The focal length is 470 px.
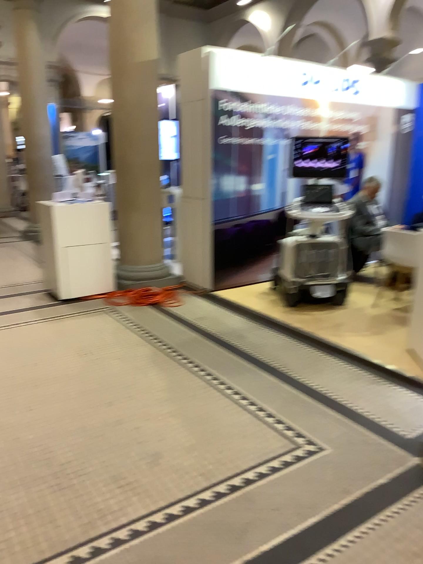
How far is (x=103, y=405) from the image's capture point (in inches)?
110

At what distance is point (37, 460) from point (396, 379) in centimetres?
226

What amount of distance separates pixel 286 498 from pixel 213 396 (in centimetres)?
95

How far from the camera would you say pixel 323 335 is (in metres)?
3.88

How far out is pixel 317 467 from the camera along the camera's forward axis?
87.8 inches

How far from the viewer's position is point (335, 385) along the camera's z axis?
120 inches

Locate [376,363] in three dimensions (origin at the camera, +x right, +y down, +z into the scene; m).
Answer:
(1.18, 0.62, 3.33)

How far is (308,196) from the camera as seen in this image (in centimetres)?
447

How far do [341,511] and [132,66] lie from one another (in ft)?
15.0

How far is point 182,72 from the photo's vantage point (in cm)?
473

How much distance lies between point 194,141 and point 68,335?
7.68 ft

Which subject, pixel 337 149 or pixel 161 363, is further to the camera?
pixel 337 149

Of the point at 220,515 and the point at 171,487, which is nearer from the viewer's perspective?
the point at 220,515

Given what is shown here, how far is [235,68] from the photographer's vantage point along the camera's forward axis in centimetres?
477

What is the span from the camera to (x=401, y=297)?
4691 mm

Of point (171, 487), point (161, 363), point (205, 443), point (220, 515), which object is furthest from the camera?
point (161, 363)

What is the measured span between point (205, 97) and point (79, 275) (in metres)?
2.22

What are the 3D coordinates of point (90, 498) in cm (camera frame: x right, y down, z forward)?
(-52, 96, 203)

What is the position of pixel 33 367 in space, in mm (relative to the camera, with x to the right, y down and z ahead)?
(-1248, 648, 3291)

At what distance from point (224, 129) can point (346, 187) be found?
4.50ft

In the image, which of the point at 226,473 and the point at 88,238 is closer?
the point at 226,473

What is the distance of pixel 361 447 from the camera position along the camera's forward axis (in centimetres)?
238

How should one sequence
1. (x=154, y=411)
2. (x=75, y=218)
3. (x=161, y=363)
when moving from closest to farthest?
(x=154, y=411), (x=161, y=363), (x=75, y=218)
